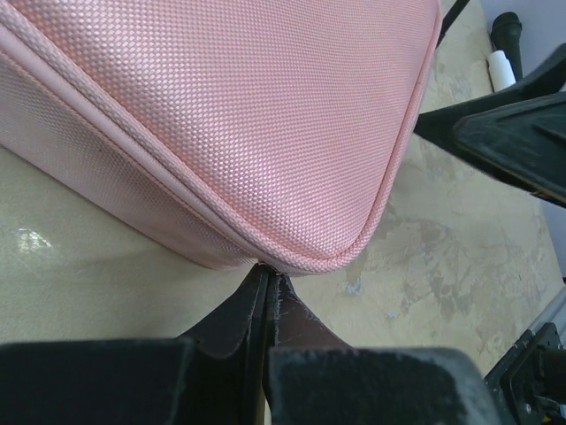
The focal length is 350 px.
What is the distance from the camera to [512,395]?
368mm

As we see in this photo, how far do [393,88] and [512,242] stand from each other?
0.432 meters

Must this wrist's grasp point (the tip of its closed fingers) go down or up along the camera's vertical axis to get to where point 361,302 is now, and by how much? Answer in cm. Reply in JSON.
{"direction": "down", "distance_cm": 4.2}

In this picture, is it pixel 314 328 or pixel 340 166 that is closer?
pixel 314 328

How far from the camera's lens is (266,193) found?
0.358ft

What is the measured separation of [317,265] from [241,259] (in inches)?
1.75

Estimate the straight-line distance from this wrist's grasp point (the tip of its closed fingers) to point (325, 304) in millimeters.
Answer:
104

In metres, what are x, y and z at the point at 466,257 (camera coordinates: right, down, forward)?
(0.203, 0.048, 0.392)

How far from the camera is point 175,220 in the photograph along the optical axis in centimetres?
13.6

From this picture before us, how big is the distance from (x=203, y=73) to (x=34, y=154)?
3.27 inches

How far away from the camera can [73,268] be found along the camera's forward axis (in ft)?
0.494

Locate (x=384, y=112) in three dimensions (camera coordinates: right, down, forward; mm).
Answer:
(45, -49, 163)

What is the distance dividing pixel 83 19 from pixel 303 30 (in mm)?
81

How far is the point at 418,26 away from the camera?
208 mm

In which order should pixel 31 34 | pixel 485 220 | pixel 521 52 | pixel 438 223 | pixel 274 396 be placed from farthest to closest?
pixel 521 52 > pixel 485 220 > pixel 438 223 > pixel 31 34 > pixel 274 396

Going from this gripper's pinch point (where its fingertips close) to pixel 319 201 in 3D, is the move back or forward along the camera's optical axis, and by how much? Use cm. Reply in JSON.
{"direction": "back", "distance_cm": 2.5}

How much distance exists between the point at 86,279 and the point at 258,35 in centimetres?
12.6

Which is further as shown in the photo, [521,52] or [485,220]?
[521,52]

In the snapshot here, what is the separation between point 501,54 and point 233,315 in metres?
0.686

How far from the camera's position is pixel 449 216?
1.272 ft

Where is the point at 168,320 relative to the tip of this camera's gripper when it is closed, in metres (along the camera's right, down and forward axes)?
(-0.052, 0.028, 0.023)

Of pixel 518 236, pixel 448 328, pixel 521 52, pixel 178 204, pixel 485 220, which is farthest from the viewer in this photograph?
pixel 521 52

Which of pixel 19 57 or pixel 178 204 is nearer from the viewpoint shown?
pixel 19 57

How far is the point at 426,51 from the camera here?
21.1cm

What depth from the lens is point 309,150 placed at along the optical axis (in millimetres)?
125

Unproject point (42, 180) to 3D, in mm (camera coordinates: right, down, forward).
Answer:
(-109, -16, 151)

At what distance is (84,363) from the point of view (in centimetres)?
3.1
